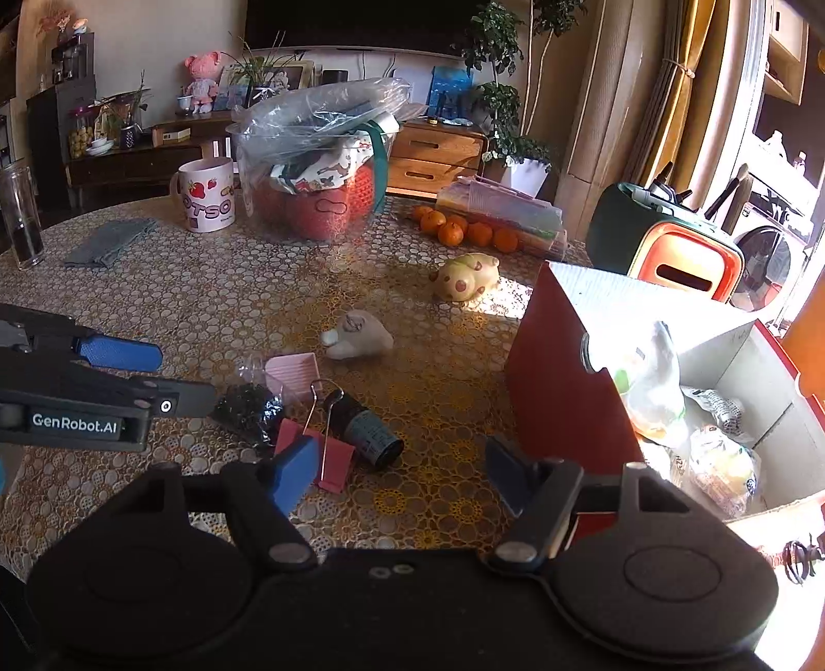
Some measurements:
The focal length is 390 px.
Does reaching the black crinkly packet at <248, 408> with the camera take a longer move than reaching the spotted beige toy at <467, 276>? no
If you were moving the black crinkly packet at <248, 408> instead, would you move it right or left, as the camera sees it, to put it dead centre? right
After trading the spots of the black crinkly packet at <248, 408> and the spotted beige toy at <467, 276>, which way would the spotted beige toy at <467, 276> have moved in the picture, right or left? left
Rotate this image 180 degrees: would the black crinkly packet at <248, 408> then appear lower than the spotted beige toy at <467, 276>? no
